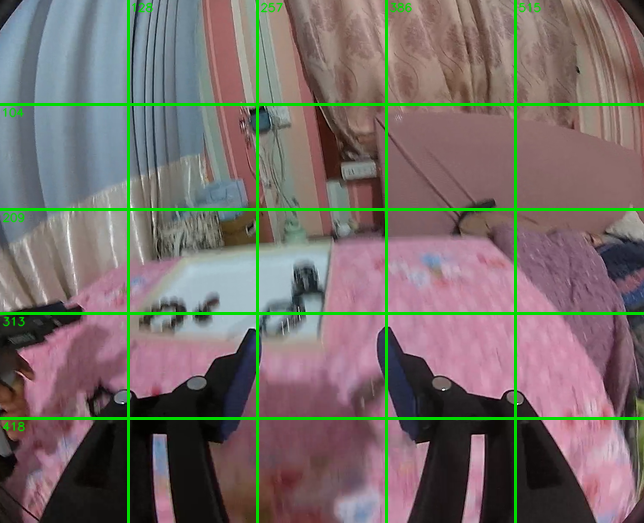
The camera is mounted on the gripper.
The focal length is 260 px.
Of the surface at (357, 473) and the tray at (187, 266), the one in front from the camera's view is the surface at (357, 473).
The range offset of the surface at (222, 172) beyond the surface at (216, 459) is 94.9 cm.
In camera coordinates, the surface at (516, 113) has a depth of 81.3 cm.
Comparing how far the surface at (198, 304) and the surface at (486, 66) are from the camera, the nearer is the surface at (198, 304).
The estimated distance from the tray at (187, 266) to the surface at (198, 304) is 14.9 cm.
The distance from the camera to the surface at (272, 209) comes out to 119.1 cm.
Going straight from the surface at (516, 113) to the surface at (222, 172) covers 141.6 cm.
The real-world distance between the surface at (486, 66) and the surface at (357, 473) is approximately 130.2 cm.
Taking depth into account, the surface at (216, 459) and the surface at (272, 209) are 110.5 cm apart.
